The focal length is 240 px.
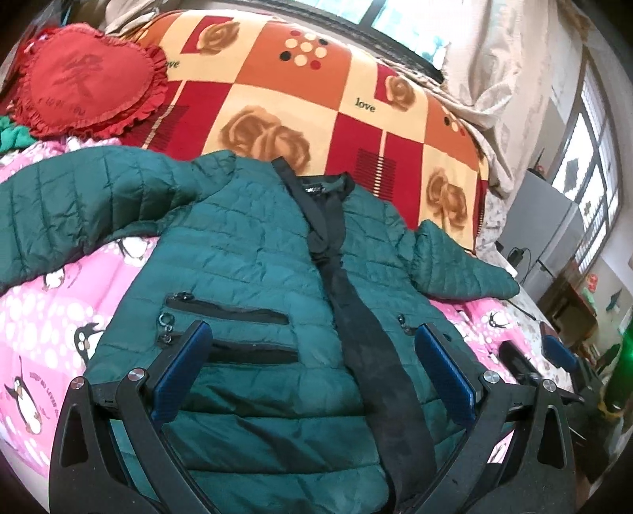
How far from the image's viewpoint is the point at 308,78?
47.3cm

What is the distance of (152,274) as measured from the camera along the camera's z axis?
195 mm

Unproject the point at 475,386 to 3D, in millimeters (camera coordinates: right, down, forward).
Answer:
(56, 44, 61)

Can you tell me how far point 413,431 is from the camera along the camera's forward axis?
0.142 m

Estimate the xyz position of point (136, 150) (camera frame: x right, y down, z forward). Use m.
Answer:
(-0.248, -0.152, 0.250)

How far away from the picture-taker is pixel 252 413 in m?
0.131

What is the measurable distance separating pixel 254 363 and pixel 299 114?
1.689ft

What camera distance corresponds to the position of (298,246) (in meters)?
0.365

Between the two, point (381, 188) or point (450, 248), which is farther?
point (381, 188)

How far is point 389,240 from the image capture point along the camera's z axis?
1.597 feet

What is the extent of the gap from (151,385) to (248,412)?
0.090 m

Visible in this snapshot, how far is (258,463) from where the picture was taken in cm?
10.3

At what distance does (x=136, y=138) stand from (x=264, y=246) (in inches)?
15.73

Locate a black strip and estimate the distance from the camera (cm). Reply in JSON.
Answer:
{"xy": [356, 340], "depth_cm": 22.8}

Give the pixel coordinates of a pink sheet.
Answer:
(35, 316)

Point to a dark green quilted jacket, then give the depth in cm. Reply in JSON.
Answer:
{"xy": [245, 253], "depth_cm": 28.6}

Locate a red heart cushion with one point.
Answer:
(86,78)

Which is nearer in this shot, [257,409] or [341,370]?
[257,409]

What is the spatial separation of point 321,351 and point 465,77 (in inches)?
46.39

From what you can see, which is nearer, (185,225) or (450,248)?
(185,225)

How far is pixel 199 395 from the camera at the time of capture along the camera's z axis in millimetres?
127
